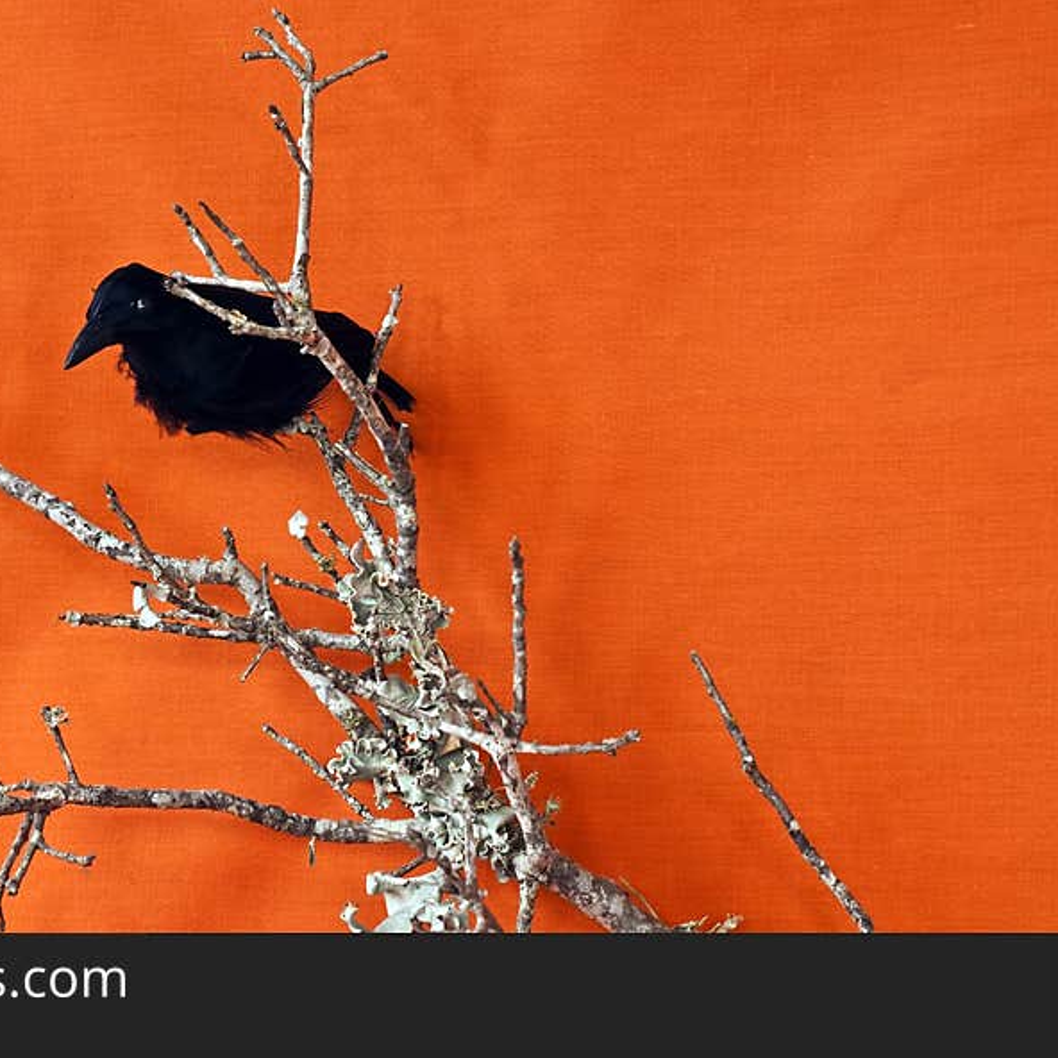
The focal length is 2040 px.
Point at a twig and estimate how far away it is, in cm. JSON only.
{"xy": [780, 805], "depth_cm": 106.9}
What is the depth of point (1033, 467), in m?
1.199
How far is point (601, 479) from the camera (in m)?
1.252
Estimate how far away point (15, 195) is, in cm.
133.3
